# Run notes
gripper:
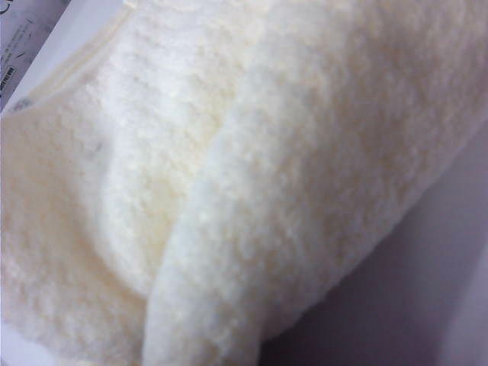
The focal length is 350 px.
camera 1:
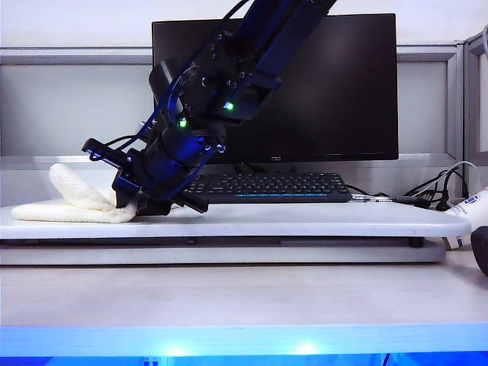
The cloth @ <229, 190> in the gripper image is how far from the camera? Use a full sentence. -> From where the picture was taken, the cloth @ <229, 190> in the gripper image is about 89 millimetres away.
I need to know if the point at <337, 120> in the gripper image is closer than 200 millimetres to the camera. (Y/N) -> Y
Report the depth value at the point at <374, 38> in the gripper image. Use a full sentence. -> The distance between the lens and the point at <374, 38> in the gripper image is 96 millimetres.
